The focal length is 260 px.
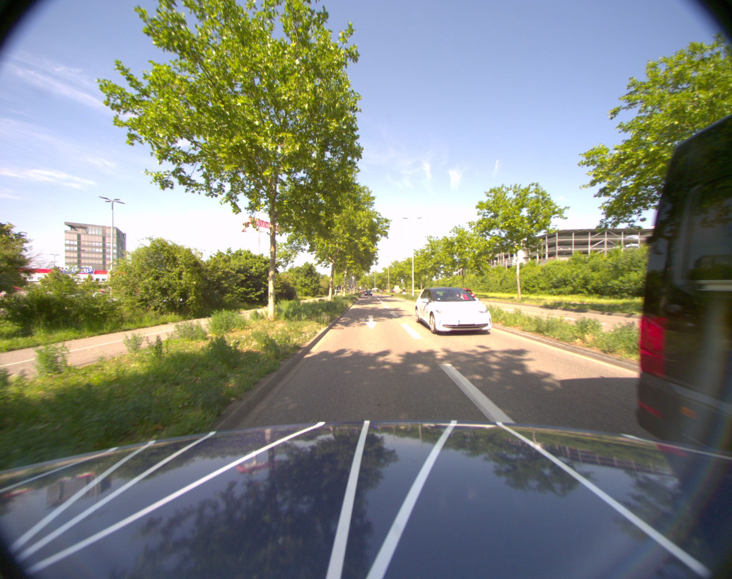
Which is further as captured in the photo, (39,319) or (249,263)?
(249,263)

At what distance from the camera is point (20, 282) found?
7.63 metres

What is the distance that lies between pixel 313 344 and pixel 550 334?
6.36 metres

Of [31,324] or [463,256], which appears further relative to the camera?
[463,256]

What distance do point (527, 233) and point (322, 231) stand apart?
21470mm

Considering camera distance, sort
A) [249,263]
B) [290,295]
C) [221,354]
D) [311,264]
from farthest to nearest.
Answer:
[311,264]
[290,295]
[249,263]
[221,354]

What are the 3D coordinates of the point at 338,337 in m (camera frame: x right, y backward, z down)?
(-0.99, -8.90, 1.56)

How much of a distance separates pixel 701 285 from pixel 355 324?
423 inches

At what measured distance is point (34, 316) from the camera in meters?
8.73

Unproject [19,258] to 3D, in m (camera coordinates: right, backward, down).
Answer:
(-10.42, -7.69, -1.01)

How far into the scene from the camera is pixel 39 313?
888 centimetres

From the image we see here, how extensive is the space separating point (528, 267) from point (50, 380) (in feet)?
182

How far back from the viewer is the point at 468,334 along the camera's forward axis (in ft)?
27.8

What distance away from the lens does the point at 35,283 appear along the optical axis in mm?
8142

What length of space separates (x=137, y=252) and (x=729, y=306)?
17.1 m

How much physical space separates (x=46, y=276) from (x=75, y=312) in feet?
4.92

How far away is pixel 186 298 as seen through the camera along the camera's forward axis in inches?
528

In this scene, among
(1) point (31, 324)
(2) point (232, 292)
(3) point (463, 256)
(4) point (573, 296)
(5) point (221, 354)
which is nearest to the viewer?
(5) point (221, 354)

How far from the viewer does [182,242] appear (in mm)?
13683

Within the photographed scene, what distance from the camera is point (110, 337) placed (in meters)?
9.35

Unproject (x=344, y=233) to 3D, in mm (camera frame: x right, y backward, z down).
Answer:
(-1909, -21419, -4872)

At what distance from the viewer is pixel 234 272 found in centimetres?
2095

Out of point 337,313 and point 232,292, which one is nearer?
point 337,313
